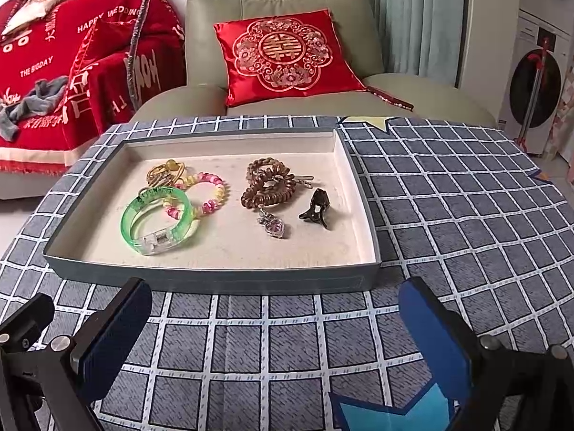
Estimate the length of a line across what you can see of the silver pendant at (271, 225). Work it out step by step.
Physical size ≈ 2.8 cm
Endpoints: (258, 218), (284, 232)
Size in pixels = √((284 - 258)² + (232 - 218)²) = 30 px
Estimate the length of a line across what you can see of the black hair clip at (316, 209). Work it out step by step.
Physical size ≈ 3.1 cm
Endpoints: (312, 222), (323, 190)
Size in pixels = √((323 - 312)² + (222 - 190)²) = 34 px
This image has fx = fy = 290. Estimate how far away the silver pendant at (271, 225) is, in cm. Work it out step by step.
Distance from the camera = focal length × physical size / size in pixels = 290 × 2.8 / 30 = 27.1 cm
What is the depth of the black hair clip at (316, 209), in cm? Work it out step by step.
Distance from the camera = focal length × physical size / size in pixels = 290 × 3.1 / 34 = 26.4 cm
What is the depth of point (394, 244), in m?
0.248
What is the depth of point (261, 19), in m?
0.873
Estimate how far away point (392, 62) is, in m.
1.096
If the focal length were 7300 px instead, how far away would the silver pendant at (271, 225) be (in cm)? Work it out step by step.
Distance from the camera = focal length × physical size / size in pixels = 7300 × 2.8 / 30 = 681.3 cm
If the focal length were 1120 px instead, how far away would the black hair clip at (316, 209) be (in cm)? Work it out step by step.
Distance from the camera = focal length × physical size / size in pixels = 1120 × 3.1 / 34 = 102.1 cm
